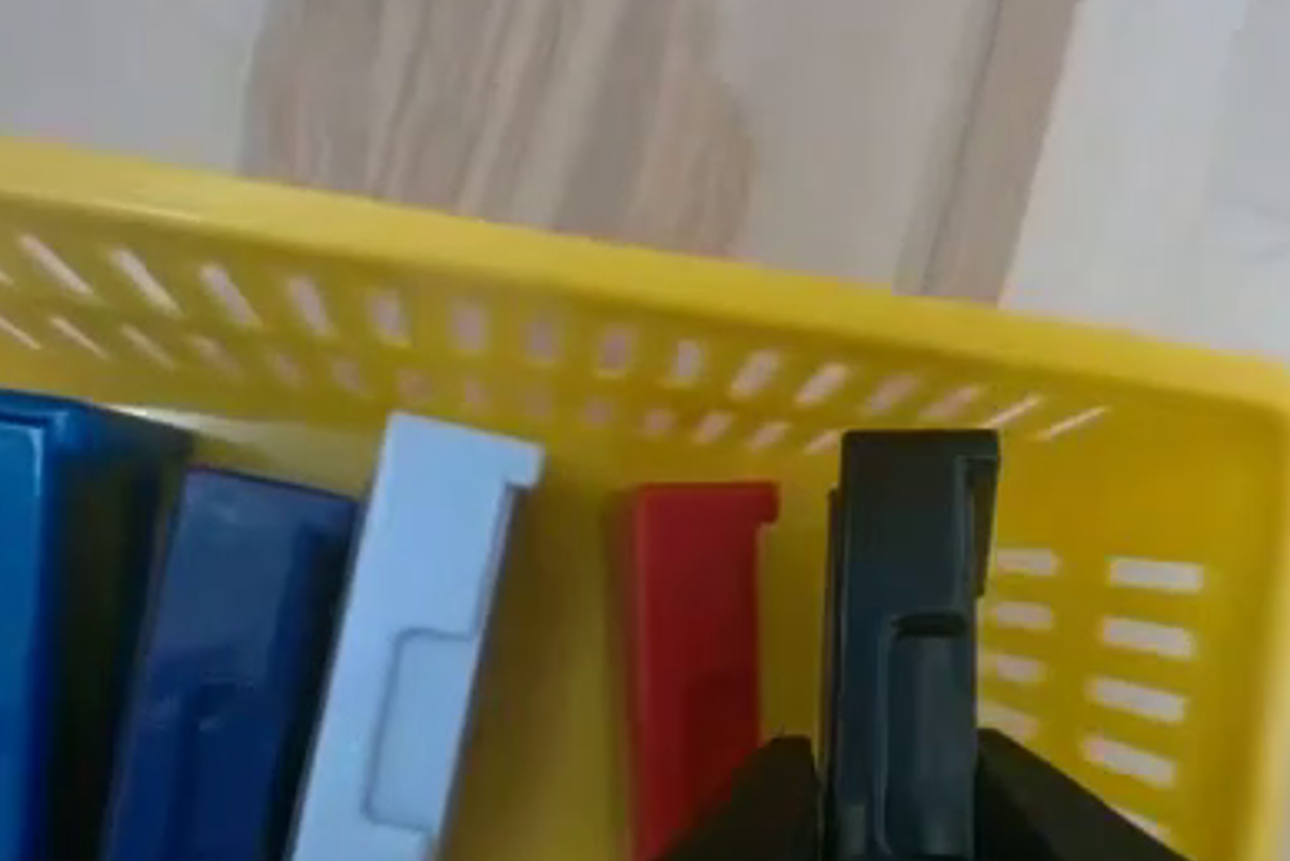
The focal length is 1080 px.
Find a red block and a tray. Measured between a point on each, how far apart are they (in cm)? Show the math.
Red block: pixel (693, 643), depth ≈ 12.3 cm
Tray: pixel (1185, 477), depth ≈ 11.5 cm
Gap in the image plane ≈ 5.6 cm
Depth gap = 12.3 − 11.5 = 0.8 cm
Total distance = √(gap in the image plane² + depth gap²) = √(5.6² + 0.8²) = 5.7 cm
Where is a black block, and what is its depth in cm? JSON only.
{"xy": [902, 643], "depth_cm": 8.8}
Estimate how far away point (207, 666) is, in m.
0.104
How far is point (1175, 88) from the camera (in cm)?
16.2
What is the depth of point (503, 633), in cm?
14.4
